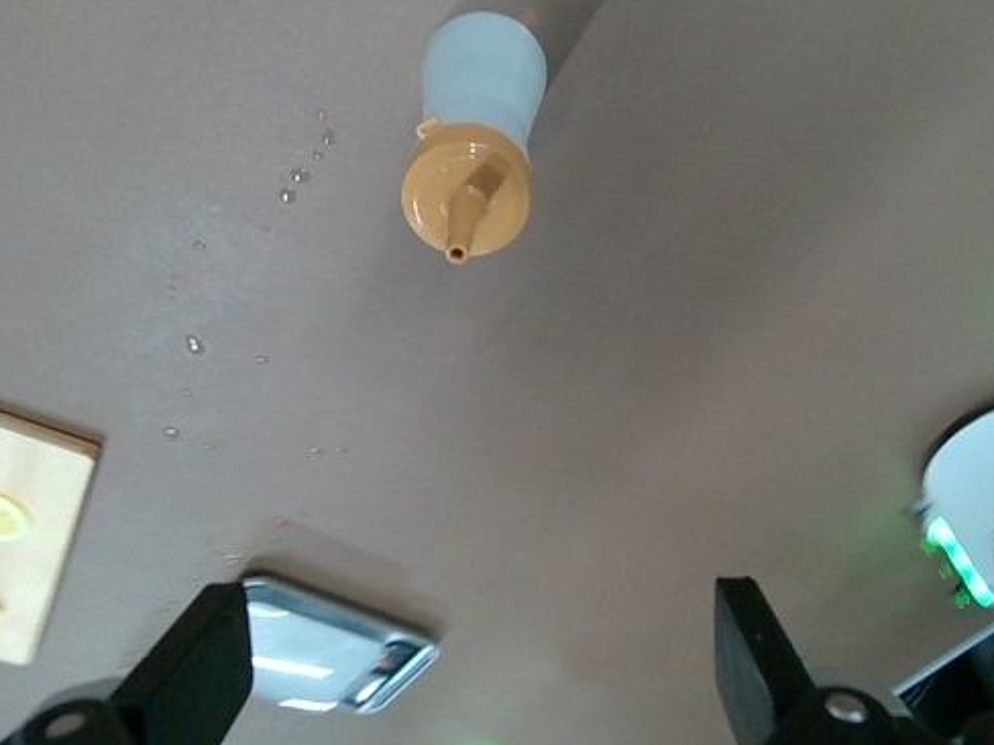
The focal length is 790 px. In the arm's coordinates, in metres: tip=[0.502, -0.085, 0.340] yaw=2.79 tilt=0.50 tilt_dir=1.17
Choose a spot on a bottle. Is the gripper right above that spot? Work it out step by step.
Bottle: at (475, 117)
Going straight down, the gripper lands at: (517, 181)
Gap right in the picture ≈ -0.019 m
Gap up in the picture ≈ 0.017 m
Picture right, in the arm's axes = (cos(yaw), sin(yaw)) = (cos(2.79), sin(2.79)) = (-0.939, 0.344)
Picture up, in the arm's axes = (-sin(yaw), cos(yaw)) = (-0.344, -0.939)
Move = gap right × picture right + gap up × picture up = -0.019 × (-0.939, 0.344) + 0.017 × (-0.344, -0.939) = (0.012, -0.022) m
New position = tip + move = (0.502, -0.085) + (0.012, -0.022) = (0.514, -0.107) m
Length of the move = √(0.012² + (-0.022)²) = 0.025 m
Lined up (within 0.02 m)? 0.025 ≥ 0.02, so no
